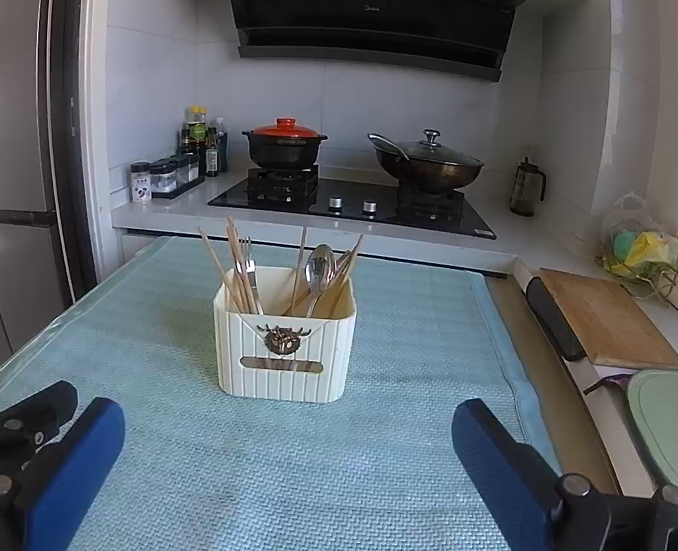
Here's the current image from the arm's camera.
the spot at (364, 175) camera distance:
137.5cm
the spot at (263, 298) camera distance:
52.8cm
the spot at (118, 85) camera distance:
82.9cm
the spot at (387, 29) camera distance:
104.9cm
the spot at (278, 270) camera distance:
52.5cm
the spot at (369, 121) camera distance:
131.0cm
